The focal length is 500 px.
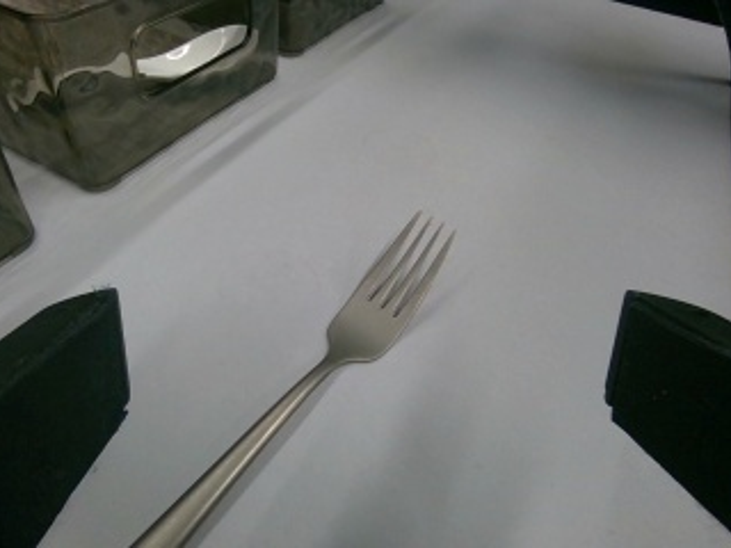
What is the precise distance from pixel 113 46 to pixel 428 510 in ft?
0.655

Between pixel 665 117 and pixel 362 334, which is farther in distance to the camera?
pixel 665 117

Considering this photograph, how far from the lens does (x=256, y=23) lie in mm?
262

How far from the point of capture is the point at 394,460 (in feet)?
0.498

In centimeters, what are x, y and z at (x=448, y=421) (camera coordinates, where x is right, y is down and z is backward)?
(2.7, 4.8, -16.4)

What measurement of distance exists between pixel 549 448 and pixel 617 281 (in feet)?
0.308

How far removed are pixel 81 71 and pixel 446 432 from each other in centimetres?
18.5

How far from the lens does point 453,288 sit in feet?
0.676

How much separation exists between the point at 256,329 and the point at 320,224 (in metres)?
0.064

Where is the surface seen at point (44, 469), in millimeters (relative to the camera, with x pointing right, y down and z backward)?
(-44, 27, -63)

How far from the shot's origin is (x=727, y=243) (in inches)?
9.99

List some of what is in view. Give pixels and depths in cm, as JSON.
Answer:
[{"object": "fork", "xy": [375, 309], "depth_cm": 19.1}]

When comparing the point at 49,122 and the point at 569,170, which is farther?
the point at 569,170

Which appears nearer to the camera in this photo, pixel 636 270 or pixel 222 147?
pixel 636 270

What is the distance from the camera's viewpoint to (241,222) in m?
0.215

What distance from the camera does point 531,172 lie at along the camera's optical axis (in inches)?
10.79

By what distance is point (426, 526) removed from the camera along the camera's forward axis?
140mm

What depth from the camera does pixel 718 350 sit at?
71 millimetres
